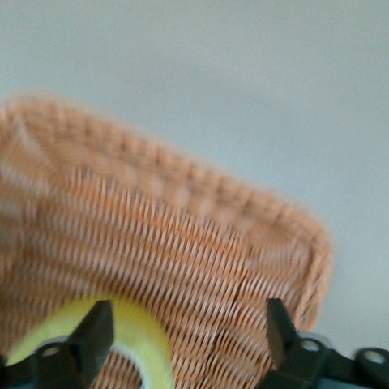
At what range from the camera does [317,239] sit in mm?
203

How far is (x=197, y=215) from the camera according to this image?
24.8cm

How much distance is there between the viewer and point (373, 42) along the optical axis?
0.287 metres

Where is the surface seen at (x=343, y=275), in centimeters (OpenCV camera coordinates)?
(13.3, 7.2, 27.3)

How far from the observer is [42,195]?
0.241 meters

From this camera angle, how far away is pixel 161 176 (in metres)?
0.218

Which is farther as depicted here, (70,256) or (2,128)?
(70,256)

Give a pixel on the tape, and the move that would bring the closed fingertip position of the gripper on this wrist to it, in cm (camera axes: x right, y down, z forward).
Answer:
(139, 332), offset (-3.5, 3.6, 5.5)

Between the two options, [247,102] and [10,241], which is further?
[247,102]

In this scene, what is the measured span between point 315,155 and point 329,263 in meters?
0.109

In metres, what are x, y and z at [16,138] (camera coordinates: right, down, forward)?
(-0.114, -0.036, 0.205)

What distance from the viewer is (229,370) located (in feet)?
0.760

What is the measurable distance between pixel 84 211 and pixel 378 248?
0.850ft

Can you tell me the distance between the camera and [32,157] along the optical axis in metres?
0.221

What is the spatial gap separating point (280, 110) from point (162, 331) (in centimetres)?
20.9

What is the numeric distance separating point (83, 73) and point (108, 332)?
197mm

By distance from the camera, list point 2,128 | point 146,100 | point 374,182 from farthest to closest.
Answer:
point 374,182 → point 146,100 → point 2,128

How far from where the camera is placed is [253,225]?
0.233m
